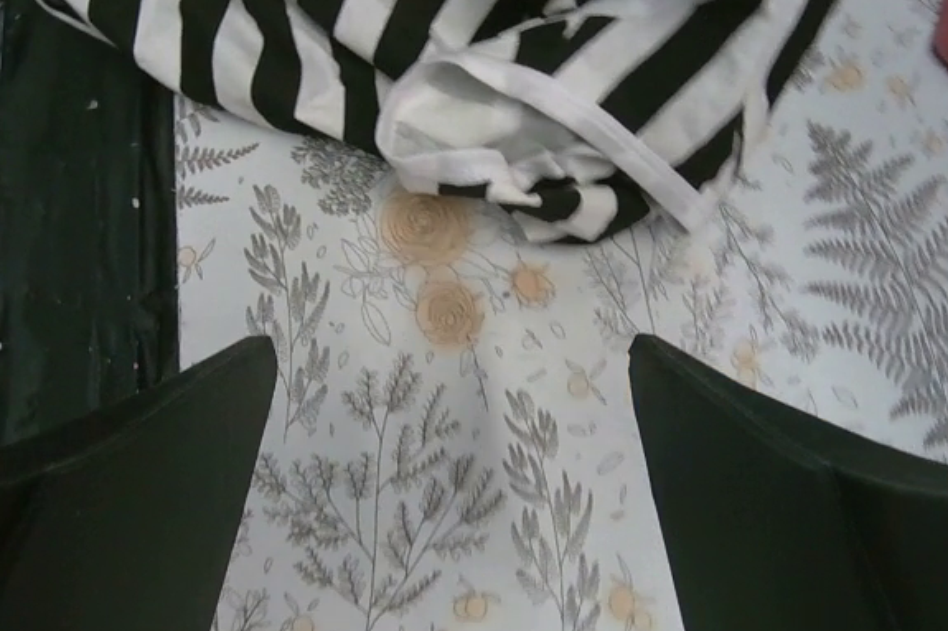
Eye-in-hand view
Best lateral move for the gripper to clear the striped fabric near <563, 45>: left.
In this shot, the vertical image direction of the striped fabric near <563, 45> with respect to the floral table cover near <449, 500> is up.
